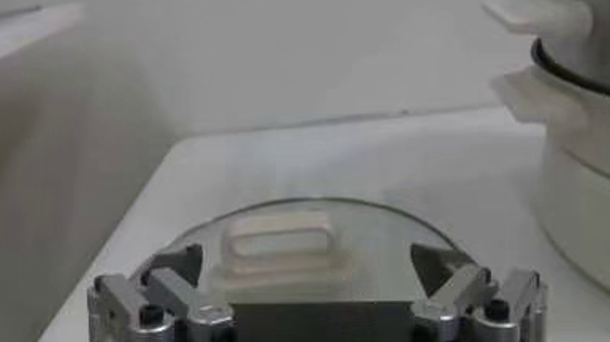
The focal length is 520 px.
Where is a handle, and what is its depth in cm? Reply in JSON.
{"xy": [537, 11], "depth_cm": 32.0}
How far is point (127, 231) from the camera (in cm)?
52.2
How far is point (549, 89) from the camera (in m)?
0.35
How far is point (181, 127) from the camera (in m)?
0.74
